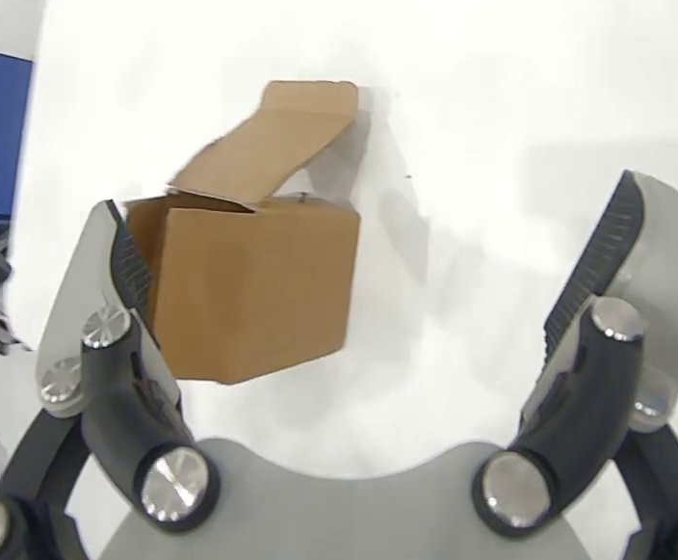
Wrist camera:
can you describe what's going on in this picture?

a two-fingered gripper is open over a pale surface, with a brown box near its left finger. the box's flap is raised, and the area to the right of it is mostly empty. a bit of something blue shows at the left edge.

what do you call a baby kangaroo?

a joey

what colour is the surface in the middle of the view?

white

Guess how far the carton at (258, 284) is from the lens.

8.4 inches.

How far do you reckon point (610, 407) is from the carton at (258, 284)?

6.4 inches.

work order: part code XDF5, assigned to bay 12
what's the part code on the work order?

XDF5

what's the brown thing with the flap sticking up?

it's a cardboard box with its lid partly open.

